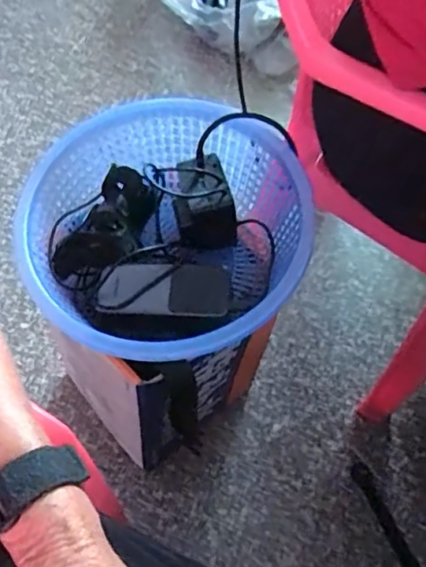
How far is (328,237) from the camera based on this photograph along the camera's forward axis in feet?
3.512

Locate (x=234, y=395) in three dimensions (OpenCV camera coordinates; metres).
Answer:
(0.025, 0.163, 0.840)

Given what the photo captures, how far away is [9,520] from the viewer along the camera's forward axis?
256 mm

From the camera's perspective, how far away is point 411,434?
889mm

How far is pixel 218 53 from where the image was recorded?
1304 mm

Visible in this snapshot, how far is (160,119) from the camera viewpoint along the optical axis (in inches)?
23.50

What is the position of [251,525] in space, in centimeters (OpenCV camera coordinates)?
(4.6, 32.8, 79.2)

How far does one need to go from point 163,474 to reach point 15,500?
0.579m

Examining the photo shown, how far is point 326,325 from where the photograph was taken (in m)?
0.971

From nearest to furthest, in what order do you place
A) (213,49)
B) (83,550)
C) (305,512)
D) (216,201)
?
(83,550)
(216,201)
(305,512)
(213,49)

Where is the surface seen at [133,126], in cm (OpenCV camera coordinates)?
(-8.9, -17.0, 59.7)

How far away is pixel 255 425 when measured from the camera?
2.828ft

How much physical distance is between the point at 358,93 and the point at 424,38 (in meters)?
0.069

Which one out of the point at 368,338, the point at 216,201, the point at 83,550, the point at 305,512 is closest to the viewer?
the point at 83,550

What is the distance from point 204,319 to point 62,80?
88.9 centimetres

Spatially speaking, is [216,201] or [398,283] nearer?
[216,201]

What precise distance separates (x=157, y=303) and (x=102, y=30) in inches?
39.62

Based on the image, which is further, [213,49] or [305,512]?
[213,49]

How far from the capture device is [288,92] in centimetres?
129.4

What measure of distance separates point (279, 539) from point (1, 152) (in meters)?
0.853

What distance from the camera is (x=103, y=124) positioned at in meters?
0.593

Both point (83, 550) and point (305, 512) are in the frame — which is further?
point (305, 512)

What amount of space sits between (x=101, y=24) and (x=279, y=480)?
3.575 feet
